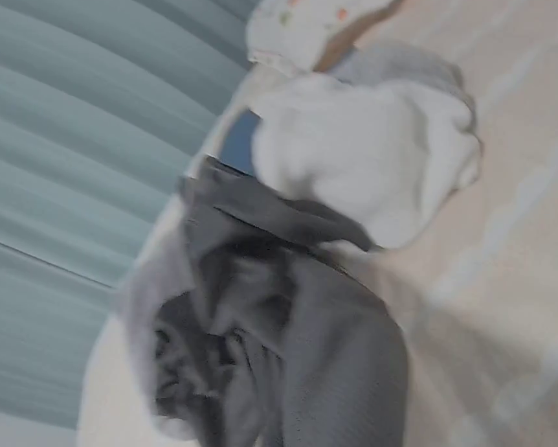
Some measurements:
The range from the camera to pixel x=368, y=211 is 226 mm.
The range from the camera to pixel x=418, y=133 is 218 mm.
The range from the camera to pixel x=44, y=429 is 1989 mm.
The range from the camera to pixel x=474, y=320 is 156 mm.
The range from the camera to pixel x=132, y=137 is 1343 mm.
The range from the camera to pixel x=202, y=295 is 244 mm.
